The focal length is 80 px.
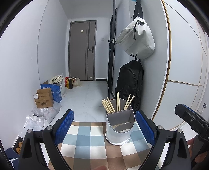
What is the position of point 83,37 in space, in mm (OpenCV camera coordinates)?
(-627, -1600, 2049)

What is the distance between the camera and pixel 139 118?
92mm

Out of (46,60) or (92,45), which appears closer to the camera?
(46,60)

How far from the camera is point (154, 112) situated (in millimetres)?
416

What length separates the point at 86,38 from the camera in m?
2.07

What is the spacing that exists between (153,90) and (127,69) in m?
0.22

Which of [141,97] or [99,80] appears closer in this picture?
[141,97]

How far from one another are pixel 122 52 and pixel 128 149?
1066 mm

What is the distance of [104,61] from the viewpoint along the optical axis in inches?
94.42

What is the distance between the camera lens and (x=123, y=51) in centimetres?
94.7

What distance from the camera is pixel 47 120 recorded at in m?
0.77

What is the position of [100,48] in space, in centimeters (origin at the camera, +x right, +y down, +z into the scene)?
(-10.7, -124.5, 223.1)

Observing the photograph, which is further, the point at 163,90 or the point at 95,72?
the point at 95,72

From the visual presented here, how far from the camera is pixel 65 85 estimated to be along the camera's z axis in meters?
1.70

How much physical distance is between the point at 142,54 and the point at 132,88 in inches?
8.88

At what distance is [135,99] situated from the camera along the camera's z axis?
0.51 m

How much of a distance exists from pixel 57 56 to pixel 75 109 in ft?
4.54

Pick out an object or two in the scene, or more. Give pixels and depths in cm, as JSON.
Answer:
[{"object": "utensil holder", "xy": [119, 129], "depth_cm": 26.7}, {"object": "table", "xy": [83, 138], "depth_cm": 31.2}, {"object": "chopsticks", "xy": [117, 103], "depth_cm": 32.0}, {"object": "grey bag", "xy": [137, 39], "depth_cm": 35.8}, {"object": "black backpack", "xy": [129, 85], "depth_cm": 48.9}]
